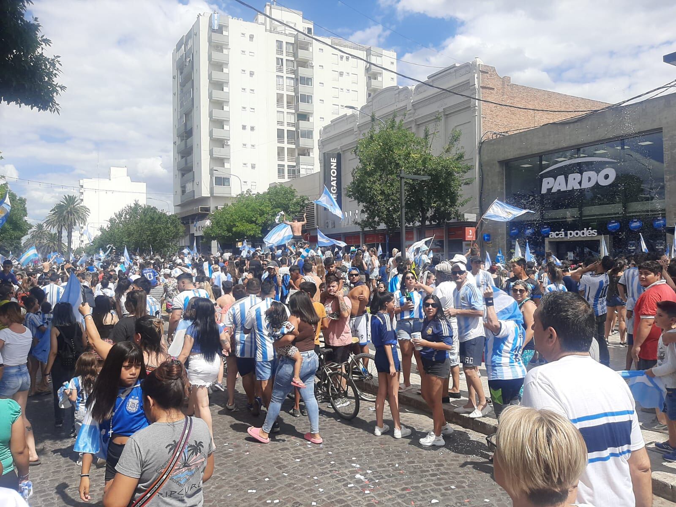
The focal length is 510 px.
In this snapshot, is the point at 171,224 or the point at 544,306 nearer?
the point at 544,306

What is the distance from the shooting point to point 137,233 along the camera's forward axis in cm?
5256

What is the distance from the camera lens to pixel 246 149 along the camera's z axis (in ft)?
204

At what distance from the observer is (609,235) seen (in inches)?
808

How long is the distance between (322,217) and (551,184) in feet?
65.8

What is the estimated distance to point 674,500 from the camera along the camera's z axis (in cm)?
438

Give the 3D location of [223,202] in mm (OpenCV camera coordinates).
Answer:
(-13854, -6200, 61312)

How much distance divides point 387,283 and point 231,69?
54.4 m

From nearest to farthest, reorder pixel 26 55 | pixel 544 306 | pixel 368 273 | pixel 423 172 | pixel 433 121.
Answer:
pixel 544 306 < pixel 26 55 < pixel 368 273 < pixel 423 172 < pixel 433 121

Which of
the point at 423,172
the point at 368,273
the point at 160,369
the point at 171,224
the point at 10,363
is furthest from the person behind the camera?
the point at 171,224

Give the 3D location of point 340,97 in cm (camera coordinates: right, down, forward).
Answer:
(35, -2005, 6519)

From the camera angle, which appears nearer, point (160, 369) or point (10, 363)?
point (160, 369)

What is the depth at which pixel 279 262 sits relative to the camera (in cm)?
1532

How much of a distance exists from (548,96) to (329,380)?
27.1 meters

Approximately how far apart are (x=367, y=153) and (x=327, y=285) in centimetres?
1763

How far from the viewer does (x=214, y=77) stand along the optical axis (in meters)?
59.8

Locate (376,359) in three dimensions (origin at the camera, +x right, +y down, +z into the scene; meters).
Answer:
(0.45, 1.26, 6.02)

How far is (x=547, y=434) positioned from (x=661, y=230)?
2062cm

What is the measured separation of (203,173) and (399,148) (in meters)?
42.0

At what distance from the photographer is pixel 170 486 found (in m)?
2.60

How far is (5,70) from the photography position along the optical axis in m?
7.80

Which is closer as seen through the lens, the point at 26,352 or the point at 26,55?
the point at 26,352

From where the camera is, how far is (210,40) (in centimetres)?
6066
